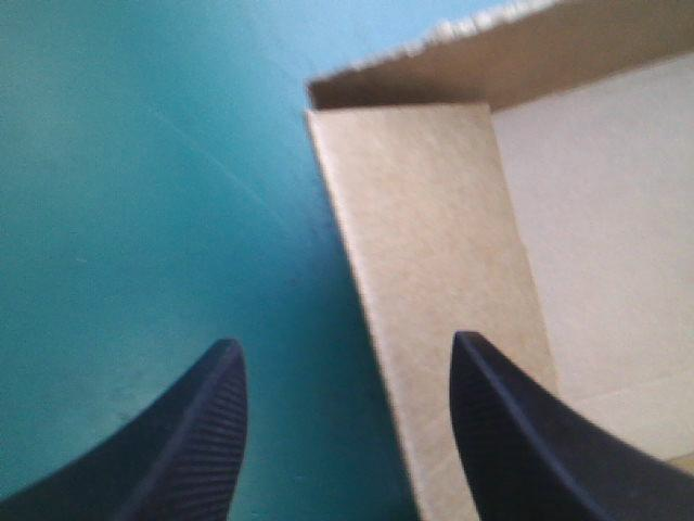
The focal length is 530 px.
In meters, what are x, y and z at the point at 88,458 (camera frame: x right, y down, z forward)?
(-0.034, 0.030, 0.073)

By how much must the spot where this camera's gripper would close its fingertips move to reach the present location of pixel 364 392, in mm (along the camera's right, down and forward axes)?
(9, 44, 135)

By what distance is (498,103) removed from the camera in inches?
9.15

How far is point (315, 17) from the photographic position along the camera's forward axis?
0.819 ft

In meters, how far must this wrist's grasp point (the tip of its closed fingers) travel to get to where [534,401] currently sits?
0.044

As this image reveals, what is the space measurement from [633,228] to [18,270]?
287 mm

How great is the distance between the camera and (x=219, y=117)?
0.252 m

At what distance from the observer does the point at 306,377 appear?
25.6cm

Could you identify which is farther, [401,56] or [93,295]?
[93,295]

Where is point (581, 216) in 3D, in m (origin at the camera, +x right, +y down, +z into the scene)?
(0.109, -0.008, 0.245)

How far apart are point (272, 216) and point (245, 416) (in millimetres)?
145

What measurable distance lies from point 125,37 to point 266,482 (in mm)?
220

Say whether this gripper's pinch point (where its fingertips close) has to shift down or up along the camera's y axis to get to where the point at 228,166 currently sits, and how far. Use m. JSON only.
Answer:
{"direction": "up", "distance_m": 0.063}

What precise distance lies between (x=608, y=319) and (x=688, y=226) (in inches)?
2.15

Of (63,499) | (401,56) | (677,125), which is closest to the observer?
(63,499)

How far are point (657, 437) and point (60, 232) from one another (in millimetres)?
294

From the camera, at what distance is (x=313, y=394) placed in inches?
10.08

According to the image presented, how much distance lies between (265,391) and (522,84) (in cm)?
17.8

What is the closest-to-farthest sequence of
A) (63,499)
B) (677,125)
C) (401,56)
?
(63,499) → (401,56) → (677,125)

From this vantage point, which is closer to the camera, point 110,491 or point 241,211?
point 110,491

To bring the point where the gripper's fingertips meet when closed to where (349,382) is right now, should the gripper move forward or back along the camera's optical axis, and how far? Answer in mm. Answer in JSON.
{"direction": "forward", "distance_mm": 135}

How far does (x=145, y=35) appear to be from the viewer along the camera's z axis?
25.1 cm

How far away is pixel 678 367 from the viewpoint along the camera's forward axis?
0.246 meters

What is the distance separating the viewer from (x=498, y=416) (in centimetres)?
8.9

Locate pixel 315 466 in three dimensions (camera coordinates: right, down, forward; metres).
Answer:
(-0.013, 0.111, 0.257)

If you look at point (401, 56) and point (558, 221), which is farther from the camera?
point (558, 221)

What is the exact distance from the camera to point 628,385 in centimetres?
24.7
